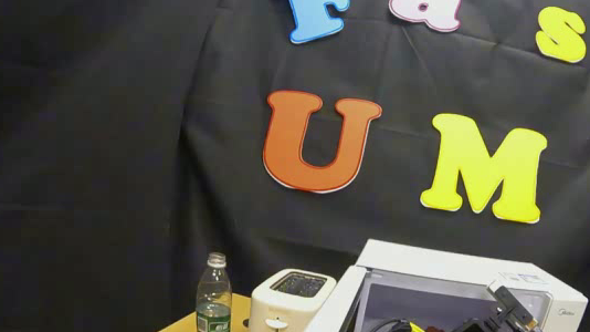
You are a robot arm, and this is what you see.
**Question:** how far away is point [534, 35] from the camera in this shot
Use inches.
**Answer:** About 31.9 inches from the camera.

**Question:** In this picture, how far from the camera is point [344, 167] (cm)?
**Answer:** The depth is 88.1 centimeters.

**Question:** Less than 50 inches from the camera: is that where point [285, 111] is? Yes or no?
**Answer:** Yes.

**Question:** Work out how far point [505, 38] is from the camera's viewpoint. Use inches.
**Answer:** Point [505, 38] sits about 32.9 inches away.

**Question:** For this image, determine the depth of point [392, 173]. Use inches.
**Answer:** It's roughly 33.7 inches from the lens.

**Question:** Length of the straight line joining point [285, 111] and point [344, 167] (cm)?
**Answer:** About 23.2 centimeters, straight-line.

